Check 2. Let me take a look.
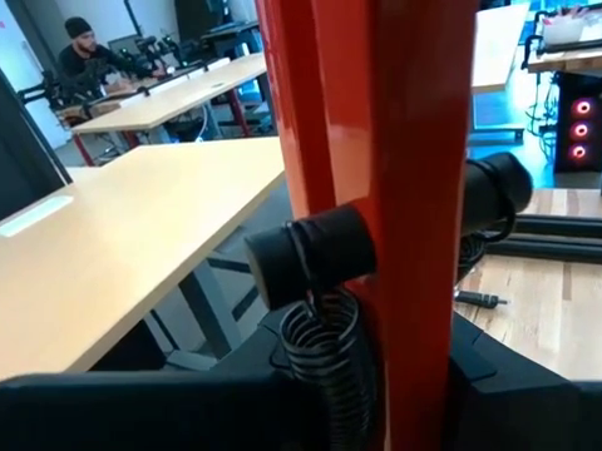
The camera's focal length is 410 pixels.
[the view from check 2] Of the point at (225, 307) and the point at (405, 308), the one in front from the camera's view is the point at (405, 308).
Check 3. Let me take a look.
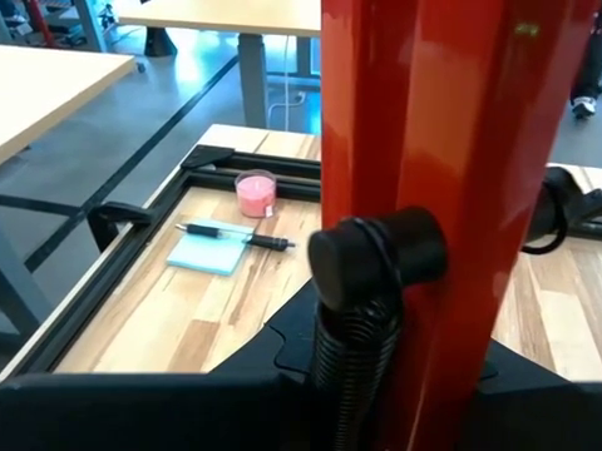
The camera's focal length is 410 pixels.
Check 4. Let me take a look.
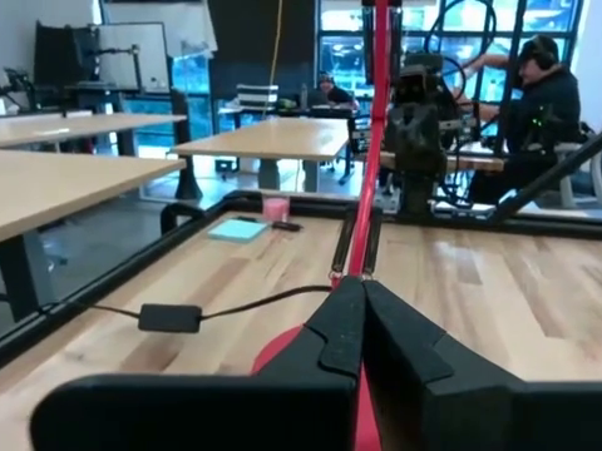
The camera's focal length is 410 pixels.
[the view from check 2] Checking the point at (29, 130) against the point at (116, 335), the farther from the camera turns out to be the point at (29, 130).
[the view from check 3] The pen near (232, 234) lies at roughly 49.1 cm from the camera.
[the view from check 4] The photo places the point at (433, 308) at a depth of 53.0 cm.
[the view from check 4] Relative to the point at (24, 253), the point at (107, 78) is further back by 246.8 cm.
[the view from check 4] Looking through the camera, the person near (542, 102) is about 236.7 cm away.
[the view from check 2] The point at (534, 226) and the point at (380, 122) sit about 53.6 cm from each other.
